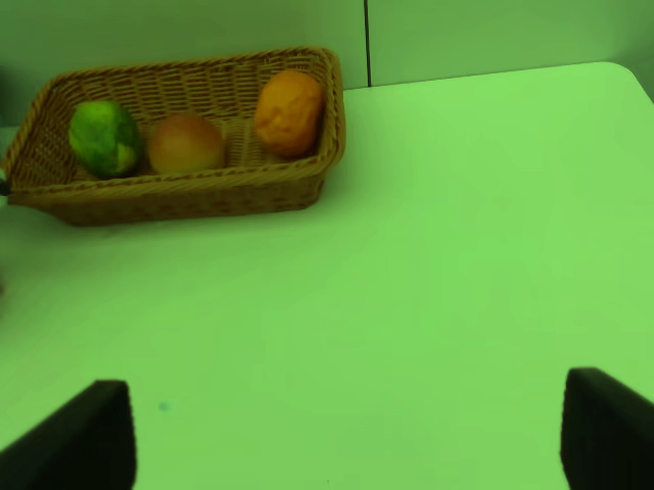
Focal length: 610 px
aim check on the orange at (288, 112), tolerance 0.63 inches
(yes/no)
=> No
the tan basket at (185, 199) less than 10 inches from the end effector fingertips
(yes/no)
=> No
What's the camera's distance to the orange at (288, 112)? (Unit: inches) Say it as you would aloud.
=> Twenty-one inches
